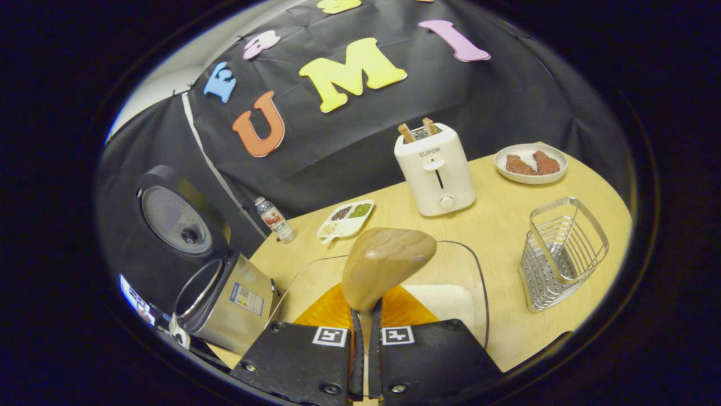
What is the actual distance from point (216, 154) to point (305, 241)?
793 mm

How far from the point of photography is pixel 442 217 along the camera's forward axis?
337mm

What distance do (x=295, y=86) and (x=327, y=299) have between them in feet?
2.549

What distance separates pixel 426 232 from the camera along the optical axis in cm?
32.4

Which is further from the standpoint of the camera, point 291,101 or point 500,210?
point 291,101

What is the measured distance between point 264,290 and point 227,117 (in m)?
0.916

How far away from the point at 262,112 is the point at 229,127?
234mm

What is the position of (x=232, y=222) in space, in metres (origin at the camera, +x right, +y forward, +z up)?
(-0.637, 0.708, -0.084)

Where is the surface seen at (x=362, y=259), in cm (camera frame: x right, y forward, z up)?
(-0.1, 8.2, -2.8)

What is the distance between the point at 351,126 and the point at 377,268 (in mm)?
618

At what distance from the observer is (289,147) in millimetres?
661

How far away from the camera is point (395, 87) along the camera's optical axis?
473 millimetres

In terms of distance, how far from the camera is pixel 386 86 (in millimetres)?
479

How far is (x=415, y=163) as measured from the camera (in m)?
0.291

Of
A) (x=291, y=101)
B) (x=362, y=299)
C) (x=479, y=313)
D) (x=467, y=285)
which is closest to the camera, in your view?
(x=362, y=299)

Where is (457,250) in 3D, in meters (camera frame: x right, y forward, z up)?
(0.148, 0.251, -0.077)

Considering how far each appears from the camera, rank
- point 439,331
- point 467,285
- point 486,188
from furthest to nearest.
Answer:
point 486,188 → point 467,285 → point 439,331

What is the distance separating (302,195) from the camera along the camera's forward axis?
0.765 m

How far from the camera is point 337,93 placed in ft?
1.727

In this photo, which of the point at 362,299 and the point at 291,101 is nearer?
the point at 362,299

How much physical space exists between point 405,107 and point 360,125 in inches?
6.93

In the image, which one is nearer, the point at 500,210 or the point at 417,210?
the point at 500,210

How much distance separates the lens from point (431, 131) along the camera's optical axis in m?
0.317
